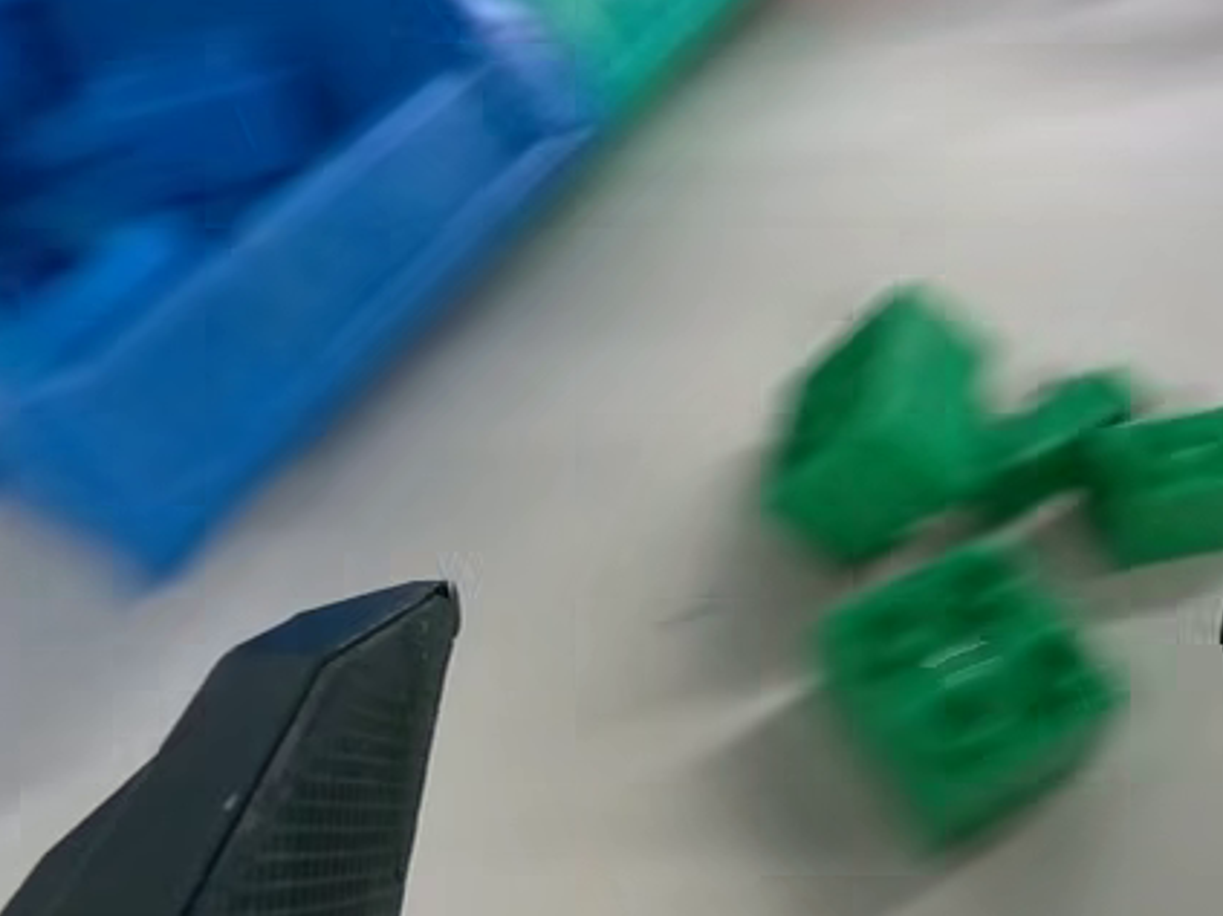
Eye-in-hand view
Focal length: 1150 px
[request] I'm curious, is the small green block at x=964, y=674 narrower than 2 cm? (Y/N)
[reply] N.
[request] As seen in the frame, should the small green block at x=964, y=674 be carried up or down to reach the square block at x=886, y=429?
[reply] Up.
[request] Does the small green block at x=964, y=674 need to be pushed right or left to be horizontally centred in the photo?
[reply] Left.
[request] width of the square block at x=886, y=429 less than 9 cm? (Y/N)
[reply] Y.
